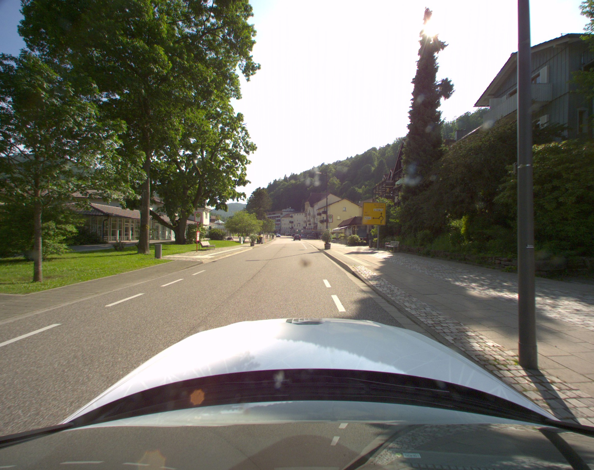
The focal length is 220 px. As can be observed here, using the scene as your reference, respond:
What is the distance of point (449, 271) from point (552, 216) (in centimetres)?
372

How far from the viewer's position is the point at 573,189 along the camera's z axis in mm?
7128

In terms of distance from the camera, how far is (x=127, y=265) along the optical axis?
1008cm

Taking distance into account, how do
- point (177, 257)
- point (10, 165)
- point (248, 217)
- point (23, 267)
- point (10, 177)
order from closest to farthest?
point (10, 165), point (10, 177), point (23, 267), point (177, 257), point (248, 217)

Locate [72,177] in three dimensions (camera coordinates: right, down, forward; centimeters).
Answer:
(-905, -217, 878)

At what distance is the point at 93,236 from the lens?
996 inches

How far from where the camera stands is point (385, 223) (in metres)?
23.4

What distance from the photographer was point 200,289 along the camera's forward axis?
6.45 metres

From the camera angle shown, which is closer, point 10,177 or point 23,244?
point 10,177

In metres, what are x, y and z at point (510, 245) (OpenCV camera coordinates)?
(8.19, 0.46, 8.71)

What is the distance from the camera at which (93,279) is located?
7434 millimetres

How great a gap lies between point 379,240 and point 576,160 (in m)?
15.8

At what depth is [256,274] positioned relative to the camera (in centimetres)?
879

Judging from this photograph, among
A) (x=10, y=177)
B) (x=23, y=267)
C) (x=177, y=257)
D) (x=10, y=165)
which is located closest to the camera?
(x=10, y=165)

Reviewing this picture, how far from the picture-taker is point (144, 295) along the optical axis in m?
5.85

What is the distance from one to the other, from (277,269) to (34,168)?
26.9 ft

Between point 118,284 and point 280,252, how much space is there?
12975 mm

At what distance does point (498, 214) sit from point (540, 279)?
7.59 metres

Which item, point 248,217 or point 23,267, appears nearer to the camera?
point 23,267

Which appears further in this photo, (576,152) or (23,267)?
(23,267)

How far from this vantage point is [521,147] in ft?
8.50

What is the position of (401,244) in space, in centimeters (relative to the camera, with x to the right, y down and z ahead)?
(805, 81, 1780)

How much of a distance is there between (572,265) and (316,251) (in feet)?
48.6
